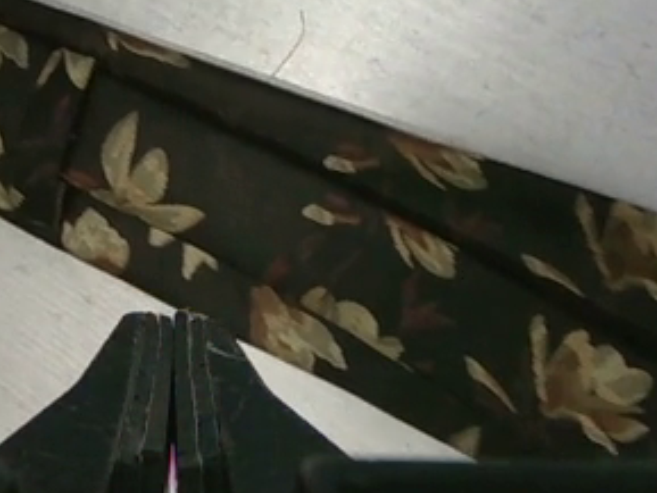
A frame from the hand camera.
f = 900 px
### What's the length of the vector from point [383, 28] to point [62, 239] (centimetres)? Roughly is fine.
roughly 11 cm

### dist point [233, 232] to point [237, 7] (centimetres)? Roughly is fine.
The distance is about 6 cm.

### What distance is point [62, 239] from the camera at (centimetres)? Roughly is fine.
It's roughly 25 cm from the lens.

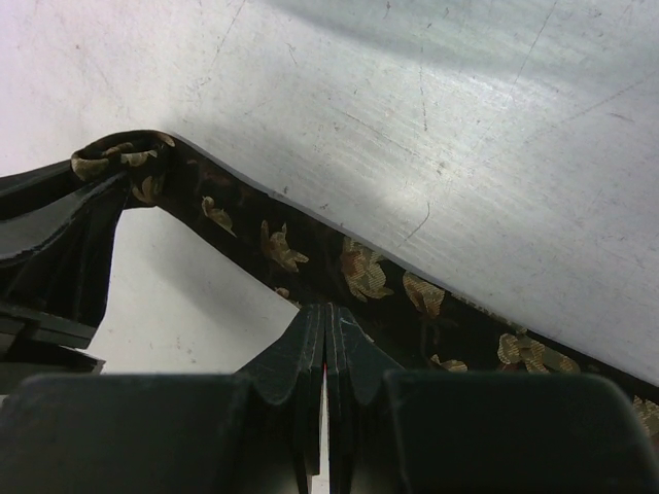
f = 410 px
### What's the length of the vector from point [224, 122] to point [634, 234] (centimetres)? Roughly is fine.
roughly 18 cm

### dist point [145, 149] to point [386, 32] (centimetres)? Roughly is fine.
The distance is about 13 cm.

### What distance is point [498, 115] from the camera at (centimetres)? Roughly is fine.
It's roughly 14 cm from the lens.

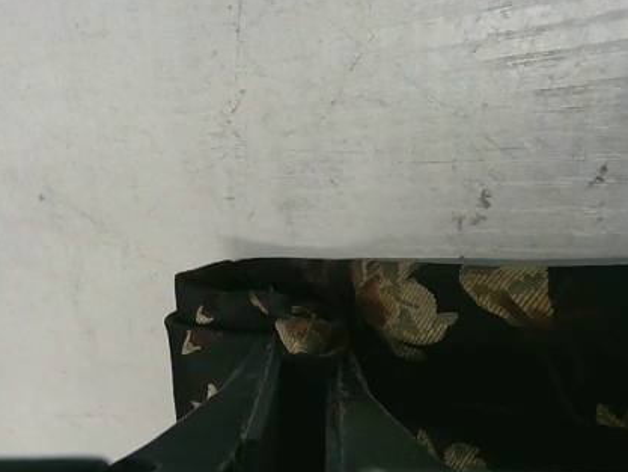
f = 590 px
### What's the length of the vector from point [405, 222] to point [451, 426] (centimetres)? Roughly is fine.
roughly 5 cm

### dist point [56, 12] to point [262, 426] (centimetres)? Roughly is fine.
The distance is about 17 cm.

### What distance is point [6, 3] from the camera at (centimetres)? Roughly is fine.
It's roughly 22 cm from the lens.

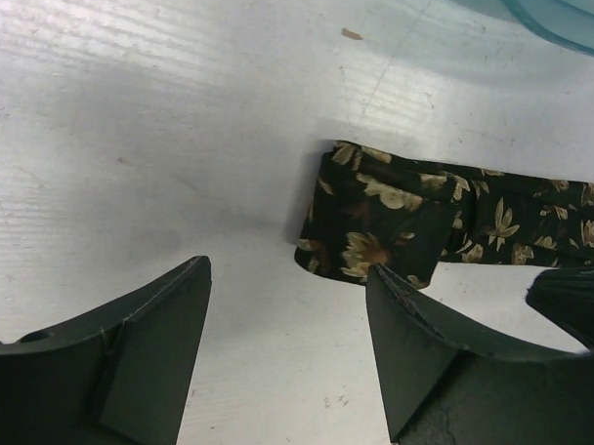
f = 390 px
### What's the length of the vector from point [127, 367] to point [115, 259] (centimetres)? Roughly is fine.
roughly 11 cm

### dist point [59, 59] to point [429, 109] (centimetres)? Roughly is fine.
The distance is about 19 cm.

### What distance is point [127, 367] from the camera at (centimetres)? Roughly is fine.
It's roughly 8 cm from the lens.

